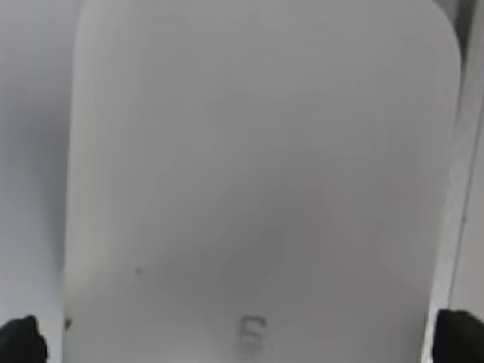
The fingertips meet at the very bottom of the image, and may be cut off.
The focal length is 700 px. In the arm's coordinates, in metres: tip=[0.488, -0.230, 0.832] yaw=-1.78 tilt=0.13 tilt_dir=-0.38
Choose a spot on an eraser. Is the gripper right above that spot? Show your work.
Eraser: at (256, 255)
Going straight down, the gripper lands at: (235, 344)
Offset right in the image ~ 0.005 m
Offset up in the image ~ 0.016 m
Image right, in the arm's axes = (cos(yaw), sin(yaw)) = (cos(-1.78), sin(-1.78)) = (-0.208, -0.978)
Image up, in the arm's axes = (-sin(yaw), cos(yaw)) = (0.978, -0.208)
Move = offset right * image right + offset up * image up = 0.005 * (-0.208, -0.978) + 0.016 * (0.978, -0.208) = (0.015, -0.008) m
Target = tip + move = (0.488, -0.230) + (0.015, -0.008) = (0.503, -0.238) m
Length of the move = sqrt(0.015**2 + (-0.008)**2) = 0.017 m
Lined up (within 0.02 m)? 0.017 < 0.02, so yes
